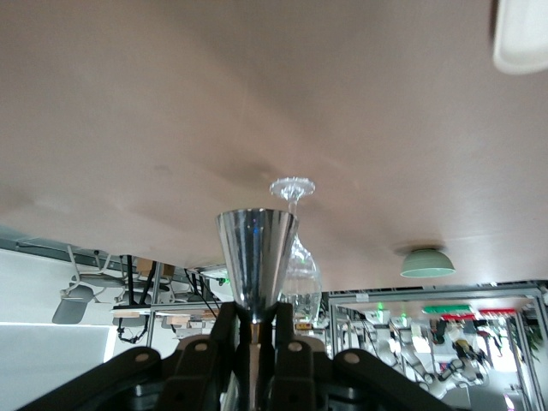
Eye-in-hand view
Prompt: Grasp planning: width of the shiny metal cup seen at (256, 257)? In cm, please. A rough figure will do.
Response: 3 cm

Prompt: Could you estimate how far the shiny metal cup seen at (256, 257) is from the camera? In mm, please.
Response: 142 mm

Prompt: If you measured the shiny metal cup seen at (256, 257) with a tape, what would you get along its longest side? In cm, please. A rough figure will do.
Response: 4 cm

